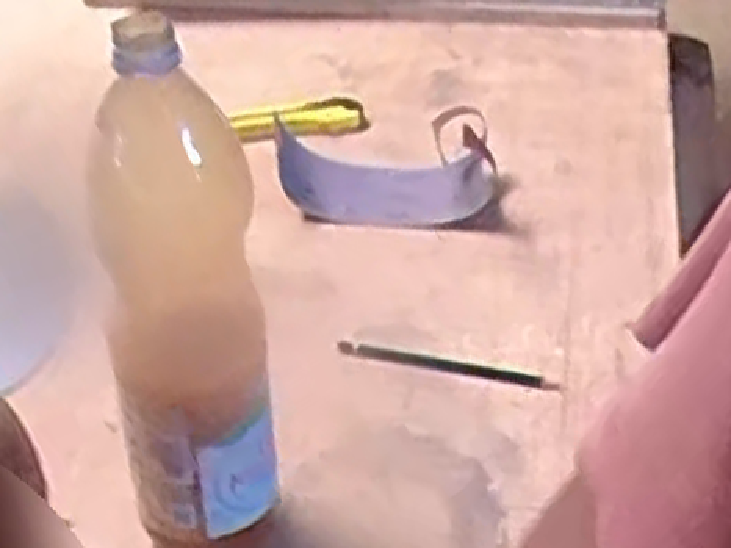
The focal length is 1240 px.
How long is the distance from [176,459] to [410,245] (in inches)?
15.09

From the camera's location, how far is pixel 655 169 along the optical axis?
3.473 feet

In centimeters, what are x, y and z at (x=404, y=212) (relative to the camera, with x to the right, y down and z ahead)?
(3.3, -5.2, 103.7)

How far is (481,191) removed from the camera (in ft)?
3.427

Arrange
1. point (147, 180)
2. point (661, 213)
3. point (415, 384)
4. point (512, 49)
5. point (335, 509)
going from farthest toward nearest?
point (512, 49)
point (661, 213)
point (415, 384)
point (335, 509)
point (147, 180)

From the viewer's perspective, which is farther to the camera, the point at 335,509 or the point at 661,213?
the point at 661,213

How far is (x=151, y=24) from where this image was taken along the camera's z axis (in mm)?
577

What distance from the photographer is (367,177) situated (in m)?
1.050

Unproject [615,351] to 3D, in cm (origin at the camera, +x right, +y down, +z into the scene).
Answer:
(17.7, 5.5, 88.0)

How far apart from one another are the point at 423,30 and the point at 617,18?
0.672ft

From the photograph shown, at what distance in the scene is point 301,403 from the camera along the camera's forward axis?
2.858 ft

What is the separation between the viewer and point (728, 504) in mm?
319

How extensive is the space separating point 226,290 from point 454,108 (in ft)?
1.504

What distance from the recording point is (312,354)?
2.972 feet

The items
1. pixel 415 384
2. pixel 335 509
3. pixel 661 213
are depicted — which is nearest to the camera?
pixel 335 509

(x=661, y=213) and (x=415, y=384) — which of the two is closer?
(x=415, y=384)

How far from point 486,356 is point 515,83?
1.230 feet

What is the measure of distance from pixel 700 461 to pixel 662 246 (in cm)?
68.9

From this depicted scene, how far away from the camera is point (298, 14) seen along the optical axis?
129.1cm

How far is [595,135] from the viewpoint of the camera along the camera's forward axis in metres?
1.114

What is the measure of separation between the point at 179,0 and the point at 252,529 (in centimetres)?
69.3

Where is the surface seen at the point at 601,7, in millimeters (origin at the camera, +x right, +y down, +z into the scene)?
(251, -284, 1321)

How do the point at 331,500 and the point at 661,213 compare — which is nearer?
the point at 331,500
